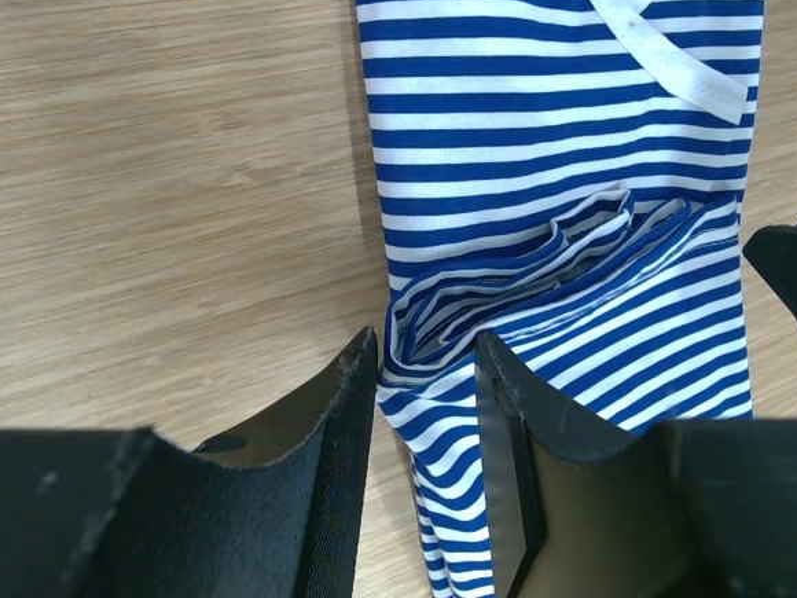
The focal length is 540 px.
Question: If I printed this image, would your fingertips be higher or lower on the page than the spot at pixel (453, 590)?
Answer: In the image, the fingertips appear higher than the spot at pixel (453, 590).

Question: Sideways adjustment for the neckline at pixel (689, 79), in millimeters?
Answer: Best guess: 84 millimeters to the right.

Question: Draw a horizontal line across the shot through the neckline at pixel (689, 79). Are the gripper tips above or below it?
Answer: The gripper tips appear below the neckline at pixel (689, 79) in the shot.

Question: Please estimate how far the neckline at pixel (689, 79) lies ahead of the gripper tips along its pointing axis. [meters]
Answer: Close to 0.076 meters.

